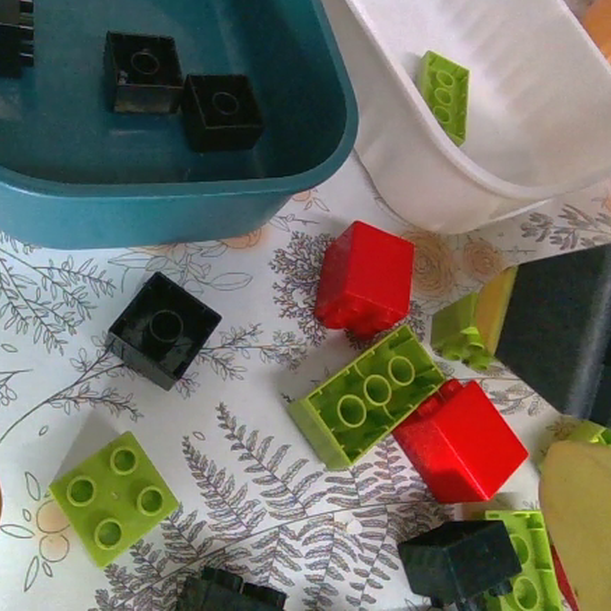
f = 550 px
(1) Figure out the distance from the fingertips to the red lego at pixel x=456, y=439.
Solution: 151 mm
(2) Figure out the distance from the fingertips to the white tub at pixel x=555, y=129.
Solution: 338 mm
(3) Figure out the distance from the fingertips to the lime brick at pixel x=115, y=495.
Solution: 105 mm
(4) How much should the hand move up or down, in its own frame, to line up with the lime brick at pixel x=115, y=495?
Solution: down 71 mm
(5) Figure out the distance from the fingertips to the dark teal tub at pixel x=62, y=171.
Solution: 188 mm
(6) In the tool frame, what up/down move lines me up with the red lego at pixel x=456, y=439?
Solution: down 83 mm
